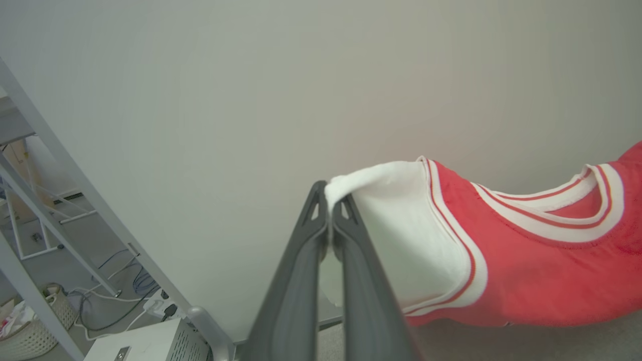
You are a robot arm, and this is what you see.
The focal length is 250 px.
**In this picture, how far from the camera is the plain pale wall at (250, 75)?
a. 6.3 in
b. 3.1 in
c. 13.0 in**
c. 13.0 in

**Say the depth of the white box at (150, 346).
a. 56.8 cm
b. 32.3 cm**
a. 56.8 cm

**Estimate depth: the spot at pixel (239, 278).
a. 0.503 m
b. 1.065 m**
a. 0.503 m

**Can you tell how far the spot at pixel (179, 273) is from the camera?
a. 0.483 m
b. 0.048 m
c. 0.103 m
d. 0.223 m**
a. 0.483 m

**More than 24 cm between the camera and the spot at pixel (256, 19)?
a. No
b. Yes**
b. Yes

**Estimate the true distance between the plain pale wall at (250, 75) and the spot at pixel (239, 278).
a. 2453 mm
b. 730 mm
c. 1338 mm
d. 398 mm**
d. 398 mm

